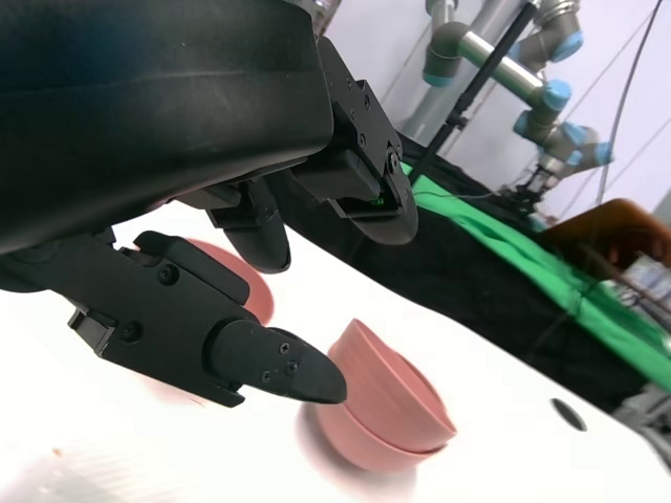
**How much more depth does the spot at column 624, row 80 have than the spot at column 630, row 265? Report lengths in millimeters.**
Approximately 726 mm.

**camera to the spot at column 47, row 486 distance pls
Report lengths in millimeters.**
Approximately 208 mm.

**Compared with the spot at column 314, row 236, is the spot at column 253, row 289 closer to the camera? Reply YES or NO.**
YES.

**So is the spot at column 584, row 113 further from the camera than 1000 mm, would you say? Reply YES or NO.**
YES.

**Give me the range from the camera to the spot at column 631, row 34. Report lengths in millimeters.**
Approximately 1680 mm.

**Could you tell me how far apart the spot at column 253, row 289 and the spot at column 47, row 486 really are? Report lengths in millimeters.**
Approximately 183 mm.

